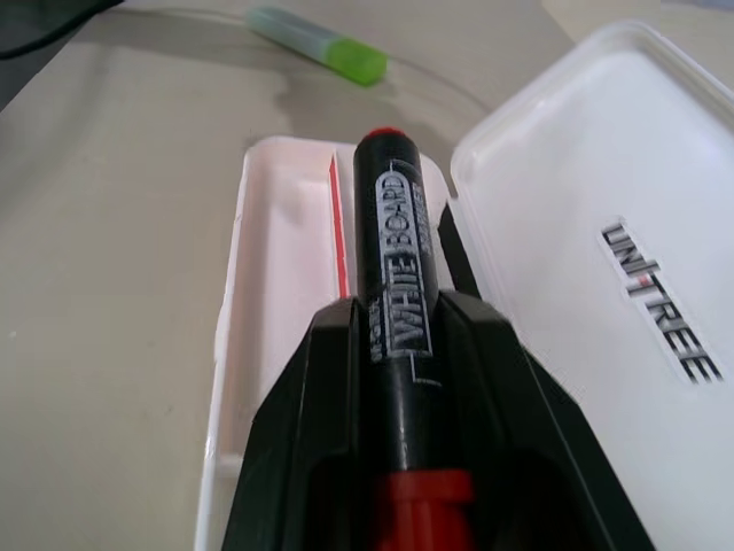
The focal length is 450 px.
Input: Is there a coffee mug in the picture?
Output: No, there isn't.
Input: Which sits further from the lens, the surface at x=46, y=153 or the stubby light-green highlighter at x=318, y=45?
Output: The stubby light-green highlighter at x=318, y=45.
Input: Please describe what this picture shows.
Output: A black gripper holds a black and red whiteboard marker above an open white box, with a green-ended object lying on the pale surface behind it.
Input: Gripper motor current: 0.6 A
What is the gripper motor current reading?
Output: The gripper motor current is 0.6 A.
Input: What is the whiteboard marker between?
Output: The whiteboard marker is between the two black fingers of the gripper.
